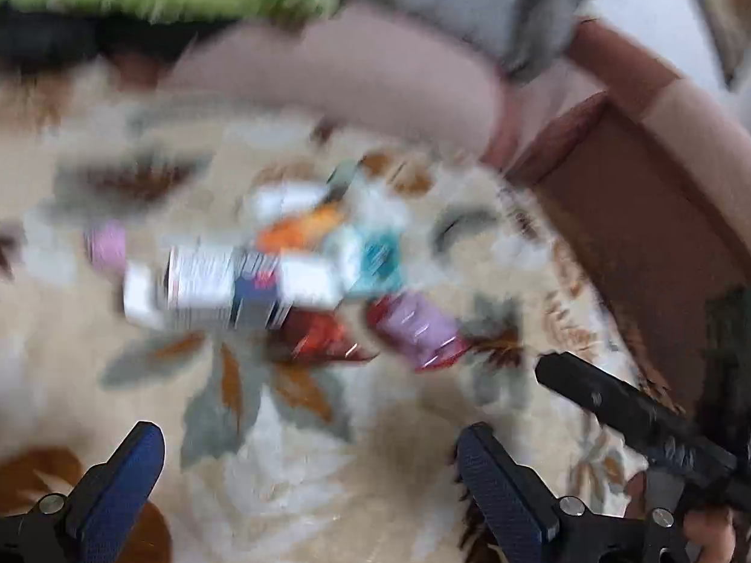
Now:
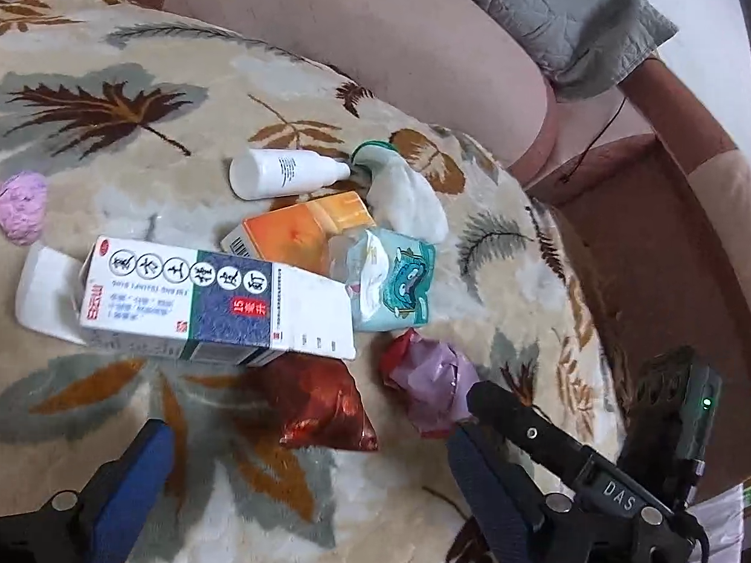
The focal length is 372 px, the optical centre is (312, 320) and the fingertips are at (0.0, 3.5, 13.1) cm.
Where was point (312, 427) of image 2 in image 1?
[317, 345]
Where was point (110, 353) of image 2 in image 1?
[183, 329]
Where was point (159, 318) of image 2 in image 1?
[216, 293]
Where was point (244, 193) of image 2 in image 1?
[255, 216]
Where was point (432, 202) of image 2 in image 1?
[394, 202]
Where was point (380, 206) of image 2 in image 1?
[352, 212]
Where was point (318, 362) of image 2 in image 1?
[314, 313]
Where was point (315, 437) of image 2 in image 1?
[315, 354]
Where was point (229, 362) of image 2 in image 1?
[261, 323]
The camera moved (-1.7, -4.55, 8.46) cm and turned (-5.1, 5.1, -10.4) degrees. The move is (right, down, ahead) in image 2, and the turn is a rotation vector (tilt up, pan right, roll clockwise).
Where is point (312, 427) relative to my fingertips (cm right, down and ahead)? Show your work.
Match in image 1: (317, 345)
Lens distortion: small
With the camera's turn undone = (317, 345) rotated by (5.1, -5.1, 10.4) degrees = (282, 310)
Disparity in y = 310 − 427 = -117 px
Pixels from centre = 310 − 320 = -10 px
Depth = (focal length × move down − pixels from centre × move ahead) / disparity = (372 × (-4.55) − (-10) × 8.46) / (-117) = (-1692.6 − (-84.6)) / (-117) = -1608 / (-117) = 13.7 cm
Right of the camera = (x − centre x) × depth / focal length = (312 − 312) × 13.7 / 372 = 0.0 cm
Down from the camera = (y − centre y) × depth / focal length = (427 − 320) × 13.7 / 372 = 3.9 cm
Offset = (right, down, depth) − fingertips = (0.0, 3.9, 13.7) − (0.0, 3.5, 13.1) = (0.0, 0.4, 0.6) cm
Between the fingers? maybe
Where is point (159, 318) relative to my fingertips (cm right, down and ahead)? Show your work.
Match in image 1: (216, 293)
Lens distortion: small
With the camera's turn undone = (216, 293) rotated by (5.1, -5.1, 10.4) degrees = (188, 238)
Disparity in y = 238 − 318 = -80 px
Pixels from centre = 238 − 320 = -82 px
Depth = (focal length × move down − pixels from centre × move ahead) / disparity = (372 × (-4.55) − (-82) × 8.46) / (-80) = (-1692.6 − (-693.72)) / (-80) = -998.88 / (-80) = 12.5 cm
Right of the camera ≈ -5.4 cm
Down from the camera ≈ -0.1 cm
Offset = (right, down, depth) − fingertips = (-5.4, -0.1, 12.5) − (0.0, 3.5, 13.1) = (-5.4, -3.6, -0.6) cm
Between the fingers? no
